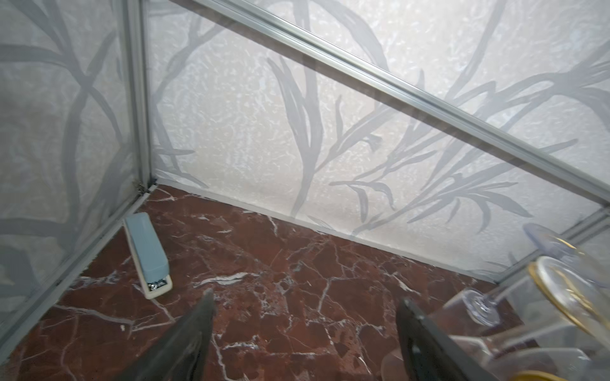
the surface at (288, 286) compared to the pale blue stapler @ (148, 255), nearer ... The pale blue stapler @ (148, 255).
